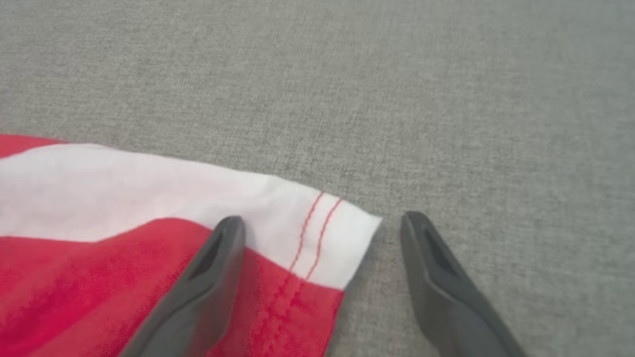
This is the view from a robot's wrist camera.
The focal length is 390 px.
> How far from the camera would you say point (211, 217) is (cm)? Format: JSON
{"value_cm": 10}
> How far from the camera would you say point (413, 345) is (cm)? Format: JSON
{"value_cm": 9}
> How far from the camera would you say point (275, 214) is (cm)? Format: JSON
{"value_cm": 10}
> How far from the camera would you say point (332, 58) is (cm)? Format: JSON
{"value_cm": 14}
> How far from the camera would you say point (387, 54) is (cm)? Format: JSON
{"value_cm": 14}
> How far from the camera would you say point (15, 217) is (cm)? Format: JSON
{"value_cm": 11}
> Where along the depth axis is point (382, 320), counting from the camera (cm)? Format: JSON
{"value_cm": 9}
